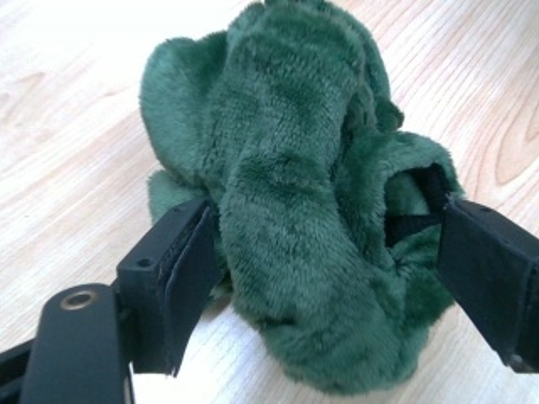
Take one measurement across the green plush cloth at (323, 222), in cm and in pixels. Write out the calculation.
True size: about 13.9 cm
Opposite edges: (202, 39), (417, 365)
Size in pixels = sqrt((417 - 202)^2 + (365 - 39)^2) = 391 px
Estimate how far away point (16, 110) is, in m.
0.23
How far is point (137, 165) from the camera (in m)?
0.21
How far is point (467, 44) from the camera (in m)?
0.25
